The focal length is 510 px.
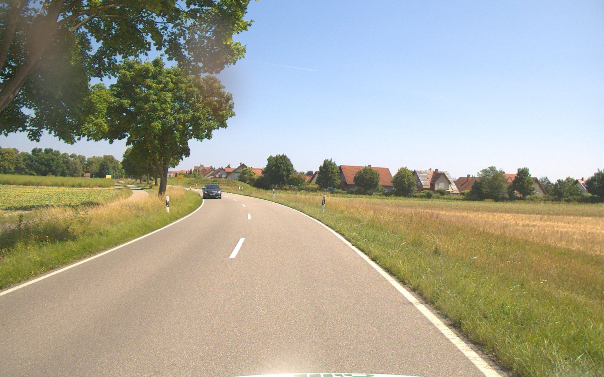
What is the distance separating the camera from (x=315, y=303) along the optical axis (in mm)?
6654

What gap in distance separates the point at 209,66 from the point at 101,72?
10.7ft

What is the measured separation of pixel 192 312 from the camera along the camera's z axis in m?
6.15

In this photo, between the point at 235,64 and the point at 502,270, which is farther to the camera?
the point at 235,64

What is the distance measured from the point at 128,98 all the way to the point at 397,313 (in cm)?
3419

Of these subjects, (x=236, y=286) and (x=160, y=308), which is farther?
(x=236, y=286)

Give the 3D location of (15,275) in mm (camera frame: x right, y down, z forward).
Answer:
(-4561, 1344, 7961)

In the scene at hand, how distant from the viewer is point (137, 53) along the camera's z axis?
46.3ft

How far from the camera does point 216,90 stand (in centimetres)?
4080

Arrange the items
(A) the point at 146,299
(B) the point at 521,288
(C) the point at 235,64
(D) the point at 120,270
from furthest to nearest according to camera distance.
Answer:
(C) the point at 235,64 > (D) the point at 120,270 > (B) the point at 521,288 > (A) the point at 146,299

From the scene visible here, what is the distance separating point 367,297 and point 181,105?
1270 inches

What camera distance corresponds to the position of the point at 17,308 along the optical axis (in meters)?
6.34

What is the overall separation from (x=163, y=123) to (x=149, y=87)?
3.12 meters

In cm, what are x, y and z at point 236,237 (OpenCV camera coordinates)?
(-204, 144, 1464)

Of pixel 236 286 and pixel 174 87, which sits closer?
pixel 236 286

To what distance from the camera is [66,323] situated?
220 inches

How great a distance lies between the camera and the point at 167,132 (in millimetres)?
37174

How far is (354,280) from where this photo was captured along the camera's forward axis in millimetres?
8261

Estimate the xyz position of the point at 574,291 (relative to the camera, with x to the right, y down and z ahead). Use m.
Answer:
(3.71, 1.40, 7.05)

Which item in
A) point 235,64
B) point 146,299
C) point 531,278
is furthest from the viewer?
point 235,64

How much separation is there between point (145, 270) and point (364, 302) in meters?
4.32

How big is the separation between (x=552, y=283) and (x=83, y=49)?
12.7 meters

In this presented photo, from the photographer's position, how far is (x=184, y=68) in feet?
49.1
